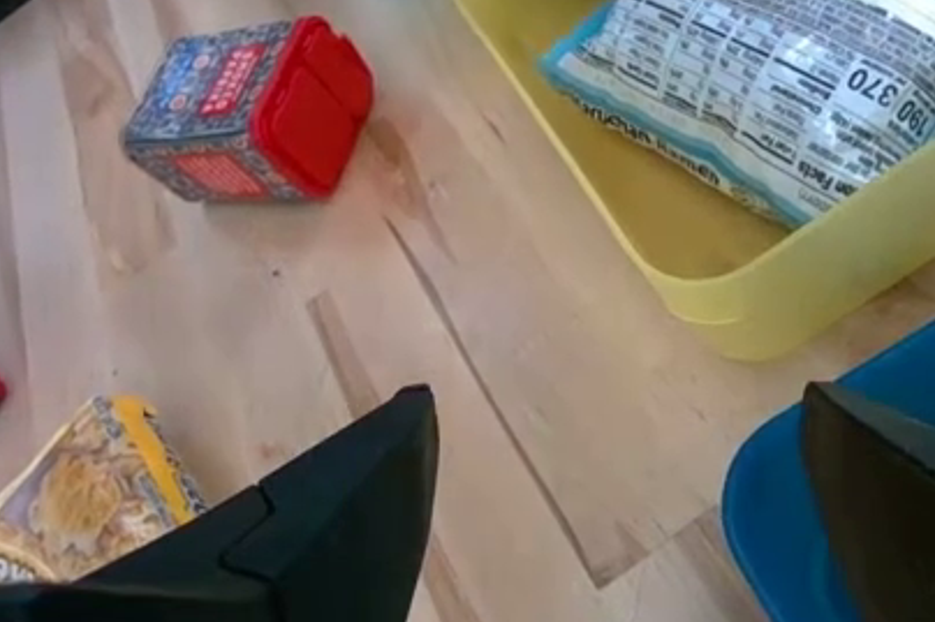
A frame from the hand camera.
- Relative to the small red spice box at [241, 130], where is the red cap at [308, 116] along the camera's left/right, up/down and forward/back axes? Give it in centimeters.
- 2.0 cm to the right, 0.9 cm up and 1.5 cm forward
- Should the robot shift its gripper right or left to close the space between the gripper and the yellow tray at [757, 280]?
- right
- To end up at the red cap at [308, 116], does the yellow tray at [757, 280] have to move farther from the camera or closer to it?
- farther
